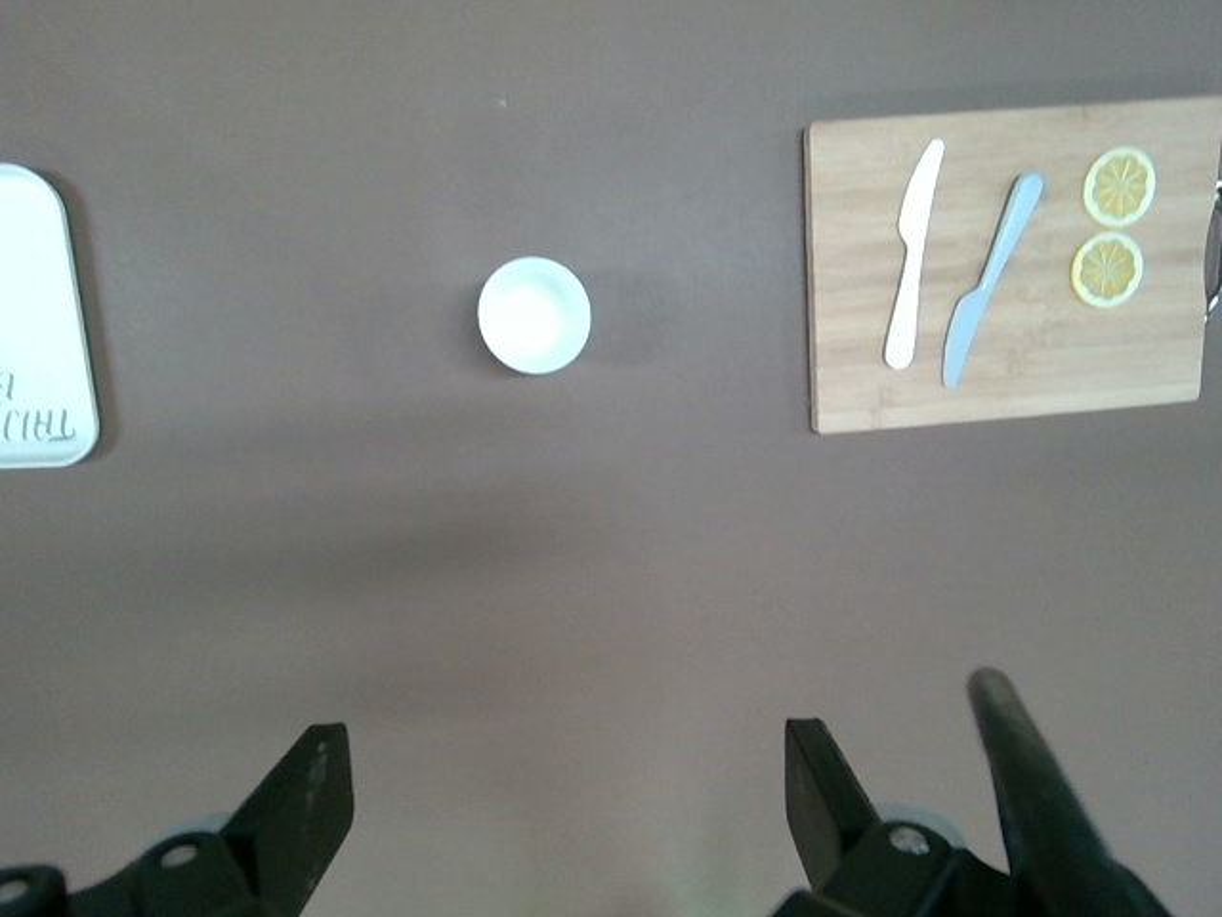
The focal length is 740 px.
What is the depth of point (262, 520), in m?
0.59
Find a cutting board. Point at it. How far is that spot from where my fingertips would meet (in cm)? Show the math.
Where the fingertips would meet: pixel (566, 730), depth ≈ 16.4 cm
Cutting board: pixel (1011, 268), depth ≈ 57.6 cm
Ahead = object depth - fingertip depth = 57.6 - 16.4 = 41.2 cm
Right of the fingertips ≈ 32.1 cm
Down from the fingertips ≈ -21.1 cm
Total distance = sqrt(ahead^2 + right^2 + down^2) = sqrt(41.2^2 + 32.1^2 + (-21.1)^2) = 56.3 cm
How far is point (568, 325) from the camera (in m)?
0.51
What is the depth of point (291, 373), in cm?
57.5
